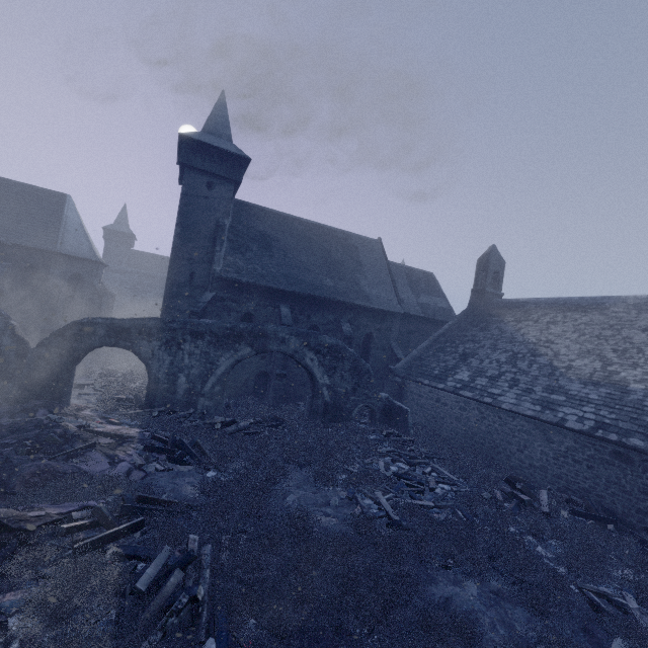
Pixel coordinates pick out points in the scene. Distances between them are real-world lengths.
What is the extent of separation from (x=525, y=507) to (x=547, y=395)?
528cm

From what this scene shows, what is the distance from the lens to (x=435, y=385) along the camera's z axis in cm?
1848

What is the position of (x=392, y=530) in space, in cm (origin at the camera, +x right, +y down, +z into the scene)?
(175, 528, 830)

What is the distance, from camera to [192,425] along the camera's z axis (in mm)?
13070

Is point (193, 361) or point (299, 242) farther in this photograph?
point (299, 242)

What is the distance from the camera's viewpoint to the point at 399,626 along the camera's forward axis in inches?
226

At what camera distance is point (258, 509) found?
841 centimetres

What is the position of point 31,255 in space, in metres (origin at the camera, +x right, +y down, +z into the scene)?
(-19.69, -4.61, 21.84)

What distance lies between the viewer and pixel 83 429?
10.5 meters

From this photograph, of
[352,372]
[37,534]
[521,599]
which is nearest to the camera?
[37,534]

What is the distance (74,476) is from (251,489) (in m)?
4.52

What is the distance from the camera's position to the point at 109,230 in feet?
164

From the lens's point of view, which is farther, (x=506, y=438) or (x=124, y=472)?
(x=506, y=438)

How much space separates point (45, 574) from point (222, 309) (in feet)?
47.0

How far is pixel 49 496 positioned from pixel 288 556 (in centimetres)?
571

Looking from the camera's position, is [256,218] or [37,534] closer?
[37,534]

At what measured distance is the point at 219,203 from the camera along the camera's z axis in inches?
826

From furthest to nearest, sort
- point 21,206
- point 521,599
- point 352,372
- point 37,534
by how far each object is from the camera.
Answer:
point 21,206 → point 352,372 → point 521,599 → point 37,534

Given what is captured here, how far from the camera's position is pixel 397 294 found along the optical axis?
80.6 ft

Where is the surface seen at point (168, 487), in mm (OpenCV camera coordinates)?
(-4321, 4546, 9008)

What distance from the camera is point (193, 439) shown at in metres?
11.4

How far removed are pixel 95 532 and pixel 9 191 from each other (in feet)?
90.6

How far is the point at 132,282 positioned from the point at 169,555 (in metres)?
41.3
